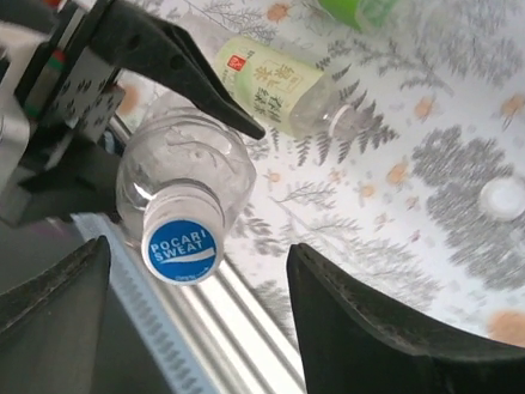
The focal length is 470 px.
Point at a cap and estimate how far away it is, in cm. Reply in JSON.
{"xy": [183, 224], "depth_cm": 16.1}
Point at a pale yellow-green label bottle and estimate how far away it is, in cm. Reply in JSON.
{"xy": [263, 78], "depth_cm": 41.2}
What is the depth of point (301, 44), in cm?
46.0
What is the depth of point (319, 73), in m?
0.401
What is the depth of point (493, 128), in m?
0.356
